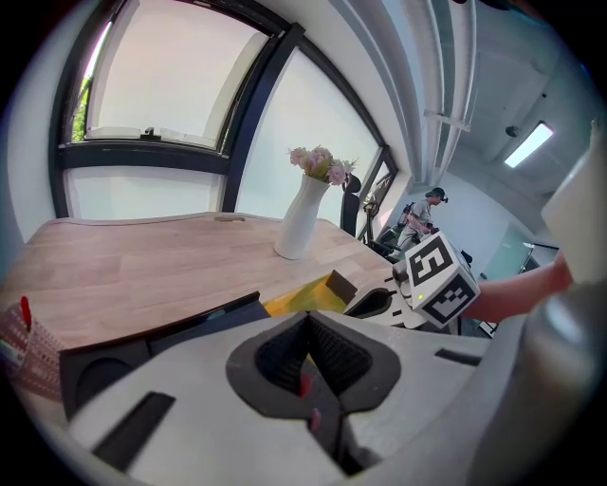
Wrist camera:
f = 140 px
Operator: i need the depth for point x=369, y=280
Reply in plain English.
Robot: The camera is 49.8cm from point x=369, y=280.
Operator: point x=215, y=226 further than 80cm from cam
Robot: No.
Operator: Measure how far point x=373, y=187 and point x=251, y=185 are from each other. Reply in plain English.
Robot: Best guess: 229.4cm.
